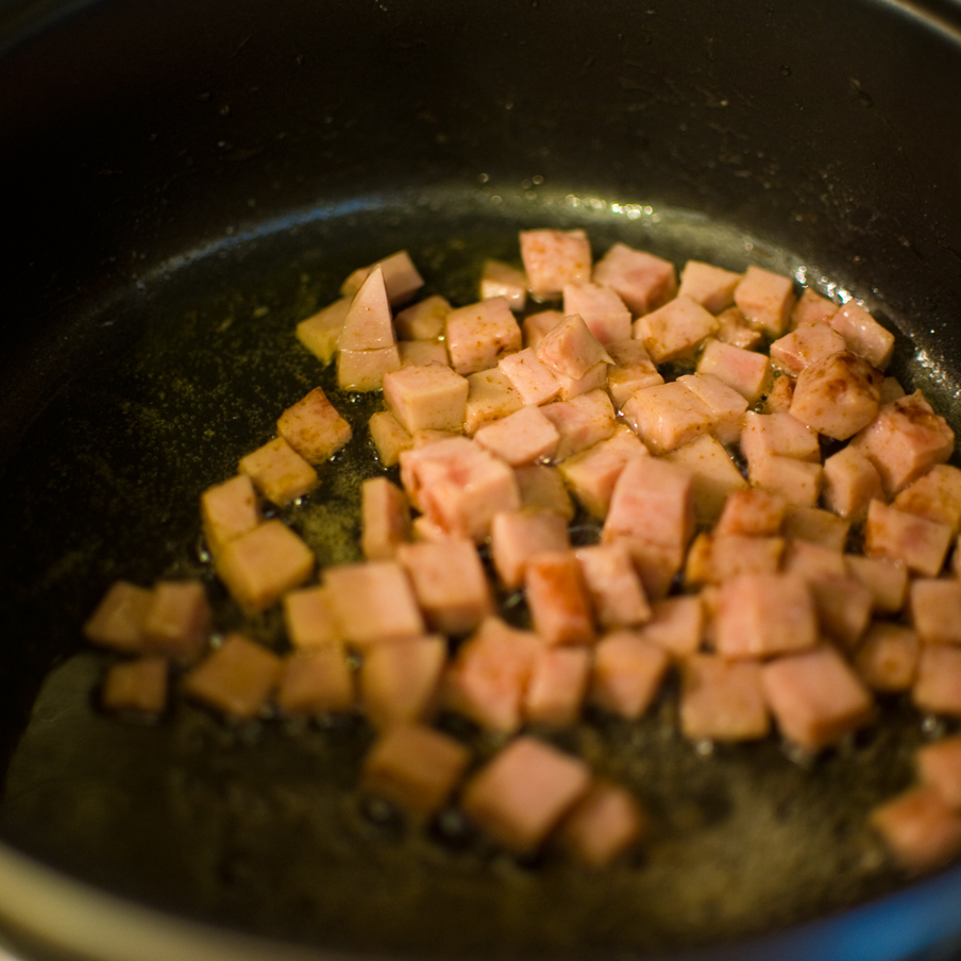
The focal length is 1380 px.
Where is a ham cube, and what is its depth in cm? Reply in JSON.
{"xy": [525, 793], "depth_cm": 20.1}
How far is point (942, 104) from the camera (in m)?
0.250
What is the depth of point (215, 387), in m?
0.269
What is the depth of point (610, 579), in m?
0.226
